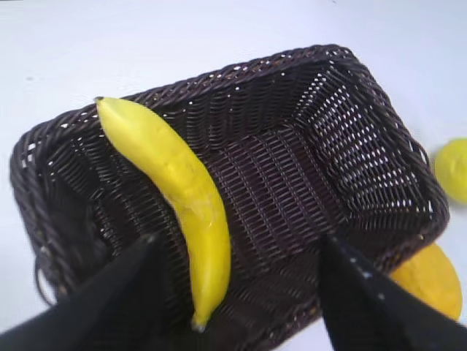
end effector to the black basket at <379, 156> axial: 18.4 centimeters
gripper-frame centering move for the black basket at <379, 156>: 11.8 centimeters to the right; 2.7 centimeters down
